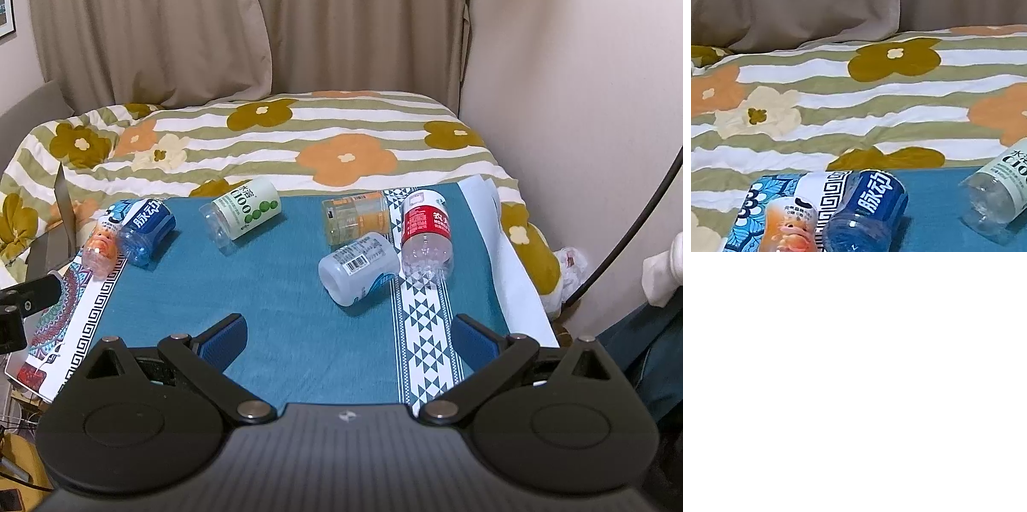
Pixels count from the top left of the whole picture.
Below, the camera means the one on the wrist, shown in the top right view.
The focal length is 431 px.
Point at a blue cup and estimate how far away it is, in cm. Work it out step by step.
Position in the image: (867, 219)
Endpoints: (837, 211), (895, 232)
Size in the image = √((895 − 837)² + (232 − 211)²) = 62 px
Real size ≈ 5.9 cm
Distance from the camera = focal length × real size / size in the image = 431 × 5.9 / 62 = 41.0 cm
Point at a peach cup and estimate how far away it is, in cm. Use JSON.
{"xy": [789, 239], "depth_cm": 38.0}
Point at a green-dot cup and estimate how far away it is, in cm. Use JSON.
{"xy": [1011, 184], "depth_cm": 41.7}
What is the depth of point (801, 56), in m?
1.279
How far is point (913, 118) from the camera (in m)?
0.980
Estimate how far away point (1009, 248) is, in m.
0.427
